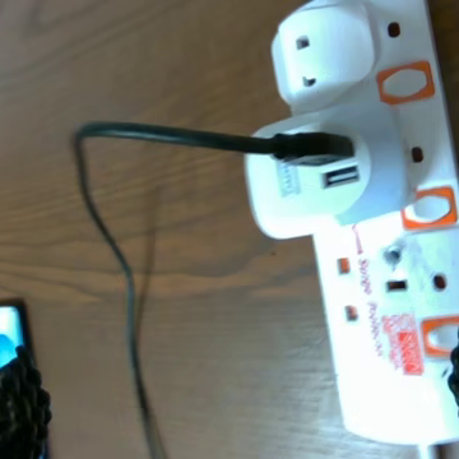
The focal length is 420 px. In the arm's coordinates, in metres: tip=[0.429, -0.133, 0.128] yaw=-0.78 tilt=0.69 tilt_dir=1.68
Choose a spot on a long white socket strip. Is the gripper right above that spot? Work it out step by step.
Long white socket strip: pixel (394, 260)
Spot straight below the gripper: (364, 302)
Offset right in the image ≈ 0.013 m
Offset up in the image ≈ 0.020 m
Image right, in the arm's axes = (cos(yaw), sin(yaw)) = (cos(-0.78), sin(-0.78)) = (0.711, -0.703)
Image up, in the arm's axes = (-sin(yaw), cos(yaw)) = (0.703, 0.711)
Move = offset right × image right + offset up × image up = 0.013 × (0.711, -0.703) + 0.020 × (0.703, 0.711) = (0.023, 0.005) m
Goal = tip + move = (0.429, -0.133) + (0.023, 0.005) = (0.452, -0.128) m
Length of the move = √(0.023² + 0.005²) = 0.024 m
Lined up (within 0.02 m)? 0.024 ≥ 0.02, so no
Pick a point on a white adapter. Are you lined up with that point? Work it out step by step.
White adapter: pixel (309, 198)
Spot straight below the gripper: (364, 302)
Offset right in the image ≈ -0.014 m
Offset up in the image ≈ 0.045 m
Image right, in the arm's axes = (cos(yaw), sin(yaw)) = (cos(-0.78), sin(-0.78)) = (0.711, -0.703)
Image up, in the arm's axes = (-sin(yaw), cos(yaw)) = (0.703, 0.711)
Move = offset right × image right + offset up × image up = -0.014 × (0.711, -0.703) + 0.045 × (0.703, 0.711) = (0.022, 0.042) m
Goal = tip + move = (0.429, -0.133) + (0.022, 0.042) = (0.451, -0.091) m
Length of the move = √(0.022² + 0.042²) = 0.047 m
Lined up (within 0.02 m)? 0.047 ≥ 0.02, so no
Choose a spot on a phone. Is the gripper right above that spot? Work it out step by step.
Phone: pixel (5, 332)
Spot straight below the gripper: (364, 302)
Offset right in the image ≈ -0.353 m
Offset up in the image ≈ -0.074 m
Image right, in the arm's axes = (cos(yaw), sin(yaw)) = (cos(-0.78), sin(-0.78)) = (0.711, -0.703)
Image up, in the arm's axes = (-sin(yaw), cos(yaw)) = (0.703, 0.711)
Move = offset right × image right + offset up × image up = -0.353 × (0.711, -0.703) + (-0.074) × (0.703, 0.711) = (-0.303, 0.196) m
Goal = tip + move = (0.429, -0.133) + (-0.303, 0.196) = (0.126, 0.063) m
Length of the move = √((-0.303)² + 0.196²) = 0.361 m
Lined up (within 0.02 m)? 0.361 ≥ 0.02, so no
